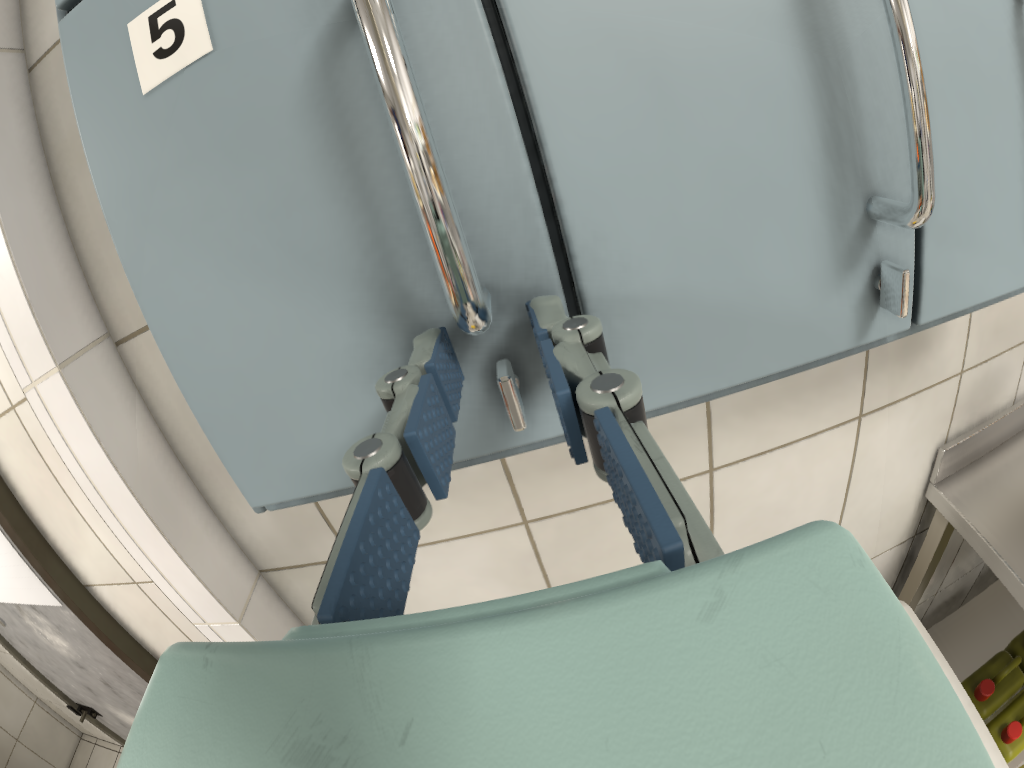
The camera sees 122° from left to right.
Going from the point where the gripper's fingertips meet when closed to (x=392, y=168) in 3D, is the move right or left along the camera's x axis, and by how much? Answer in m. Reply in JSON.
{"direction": "left", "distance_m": 0.039}

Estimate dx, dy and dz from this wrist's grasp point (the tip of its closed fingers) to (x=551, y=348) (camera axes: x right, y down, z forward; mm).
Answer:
(18, -3, -31)

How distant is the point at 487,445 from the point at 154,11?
25.8 centimetres

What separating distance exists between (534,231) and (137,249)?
18.2cm

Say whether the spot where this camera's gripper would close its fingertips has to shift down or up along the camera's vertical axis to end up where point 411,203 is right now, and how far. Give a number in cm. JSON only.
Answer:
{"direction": "up", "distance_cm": 6.2}

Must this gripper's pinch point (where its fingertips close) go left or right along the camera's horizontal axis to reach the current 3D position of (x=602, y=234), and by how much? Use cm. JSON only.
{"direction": "right", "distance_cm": 4.2}

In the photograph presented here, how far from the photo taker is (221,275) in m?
0.178

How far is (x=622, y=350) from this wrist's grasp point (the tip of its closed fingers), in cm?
6.5

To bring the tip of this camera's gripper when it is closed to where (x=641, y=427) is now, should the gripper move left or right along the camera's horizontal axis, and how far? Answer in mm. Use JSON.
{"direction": "right", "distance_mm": 36}

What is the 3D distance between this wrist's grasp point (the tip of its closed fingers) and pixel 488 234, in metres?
0.052

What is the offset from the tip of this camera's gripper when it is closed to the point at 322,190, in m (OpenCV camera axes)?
(-0.068, -0.069, -0.003)

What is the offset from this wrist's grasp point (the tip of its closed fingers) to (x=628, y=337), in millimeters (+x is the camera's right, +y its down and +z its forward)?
(57, -13, 33)

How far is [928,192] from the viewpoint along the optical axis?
0.135 metres

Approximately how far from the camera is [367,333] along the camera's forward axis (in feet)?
0.641

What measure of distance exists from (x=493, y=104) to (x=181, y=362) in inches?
7.23

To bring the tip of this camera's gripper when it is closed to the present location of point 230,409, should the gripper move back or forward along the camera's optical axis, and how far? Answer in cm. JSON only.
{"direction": "forward", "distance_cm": 3.8}

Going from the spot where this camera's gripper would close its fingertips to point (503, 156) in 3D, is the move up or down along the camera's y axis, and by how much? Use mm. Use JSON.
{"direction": "up", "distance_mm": 78}

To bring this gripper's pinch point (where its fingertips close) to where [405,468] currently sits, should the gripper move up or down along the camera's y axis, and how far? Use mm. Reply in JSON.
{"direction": "down", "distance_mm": 29}

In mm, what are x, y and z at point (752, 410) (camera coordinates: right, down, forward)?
(291, 32, 529)

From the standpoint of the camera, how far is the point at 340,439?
21.8 centimetres
